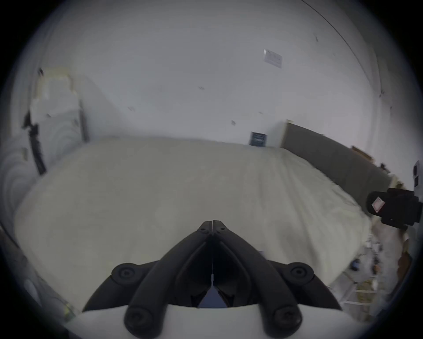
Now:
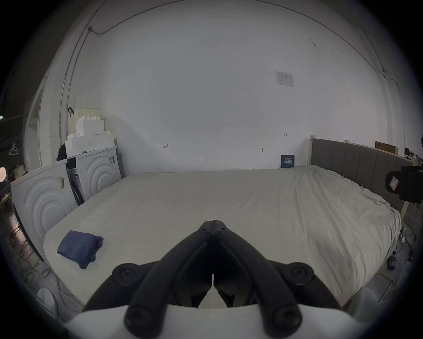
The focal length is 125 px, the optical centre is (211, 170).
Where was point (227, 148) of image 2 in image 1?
[196, 116]
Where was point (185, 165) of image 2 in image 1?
[149, 129]
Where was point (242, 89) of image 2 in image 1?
[225, 58]
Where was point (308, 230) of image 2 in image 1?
[268, 216]
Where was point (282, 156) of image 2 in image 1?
[253, 133]
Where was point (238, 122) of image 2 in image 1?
[212, 90]
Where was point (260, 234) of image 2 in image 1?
[213, 213]
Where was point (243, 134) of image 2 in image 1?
[216, 103]
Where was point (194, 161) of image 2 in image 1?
[159, 126]
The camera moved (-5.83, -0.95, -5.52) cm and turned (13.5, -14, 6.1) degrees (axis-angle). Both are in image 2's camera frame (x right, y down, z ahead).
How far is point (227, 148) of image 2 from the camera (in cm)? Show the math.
Same point in image 1: (196, 116)
Lens distortion: small
With the camera's turn undone = (196, 116) rotated by (-13.5, 14, -6.1) degrees = (223, 149)
Parallax in x = 223 - 227 = -4 px, too small to triangulate
Estimated depth: about 120.8 cm
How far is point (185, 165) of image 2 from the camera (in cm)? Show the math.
Same point in image 1: (149, 129)
Lens distortion: too large to triangulate
Estimated depth: about 126.7 cm
